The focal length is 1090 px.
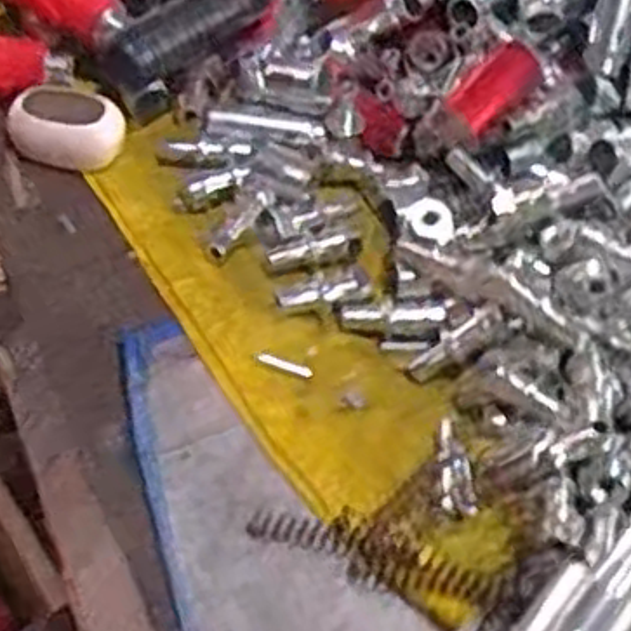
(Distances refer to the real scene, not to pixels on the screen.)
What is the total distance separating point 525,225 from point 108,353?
21.9cm

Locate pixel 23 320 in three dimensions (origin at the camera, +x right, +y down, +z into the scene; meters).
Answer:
(-0.146, 0.003, 0.538)

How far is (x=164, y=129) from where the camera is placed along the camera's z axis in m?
0.626

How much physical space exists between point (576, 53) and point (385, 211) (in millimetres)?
152

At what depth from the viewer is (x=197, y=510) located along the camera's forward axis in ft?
1.596

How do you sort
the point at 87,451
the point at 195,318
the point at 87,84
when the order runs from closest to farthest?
the point at 87,451 → the point at 195,318 → the point at 87,84

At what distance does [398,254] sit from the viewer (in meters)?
0.560

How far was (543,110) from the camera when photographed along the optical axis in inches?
23.67

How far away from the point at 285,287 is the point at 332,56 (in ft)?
0.507

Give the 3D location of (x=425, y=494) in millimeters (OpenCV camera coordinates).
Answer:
(49, 80, 493)

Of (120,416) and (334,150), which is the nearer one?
(120,416)

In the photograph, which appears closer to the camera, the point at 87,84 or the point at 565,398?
the point at 565,398

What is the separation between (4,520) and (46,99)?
350 mm

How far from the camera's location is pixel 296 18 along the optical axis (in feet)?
2.127

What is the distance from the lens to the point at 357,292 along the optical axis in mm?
567

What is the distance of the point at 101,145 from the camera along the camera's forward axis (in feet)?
1.948

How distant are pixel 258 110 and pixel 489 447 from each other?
0.792 ft

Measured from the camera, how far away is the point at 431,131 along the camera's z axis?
2.011ft

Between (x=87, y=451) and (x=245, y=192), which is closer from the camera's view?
(x=87, y=451)

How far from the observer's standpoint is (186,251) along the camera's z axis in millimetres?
574

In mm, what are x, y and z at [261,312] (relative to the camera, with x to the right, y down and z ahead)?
(-28, -2, 557)

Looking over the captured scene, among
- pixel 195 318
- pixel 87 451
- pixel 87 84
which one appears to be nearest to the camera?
pixel 87 451

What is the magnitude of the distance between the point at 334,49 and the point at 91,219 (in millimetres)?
175
